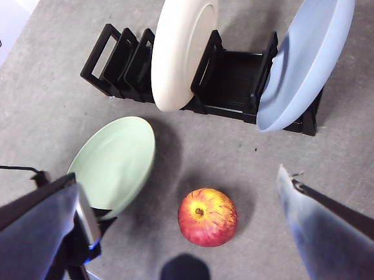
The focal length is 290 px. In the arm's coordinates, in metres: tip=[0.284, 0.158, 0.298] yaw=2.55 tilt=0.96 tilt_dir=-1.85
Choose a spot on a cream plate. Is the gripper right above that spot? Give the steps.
Cream plate: at (182, 37)
Where the gripper would land: (269, 251)
Error right in the image ≈ -0.043 m
Error up in the image ≈ 0.212 m
Image right, in the arm's axes = (cos(yaw), sin(yaw)) = (cos(2.55), sin(2.55)) = (-0.830, 0.558)
Image up, in the arm's axes = (-sin(yaw), cos(yaw)) = (-0.558, -0.830)
Move = error right · image right + error up · image up = -0.043 · (-0.830, 0.558) + 0.212 · (-0.558, -0.830) = (-0.083, -0.200) m
Target = tip + move = (0.284, 0.158) + (-0.083, -0.200) = (0.201, -0.042) m
Distance to move = √((-0.083)² + (-0.200)²) = 0.217 m
Lined up (within 0.02 m)? 0.217 ≥ 0.02, so no
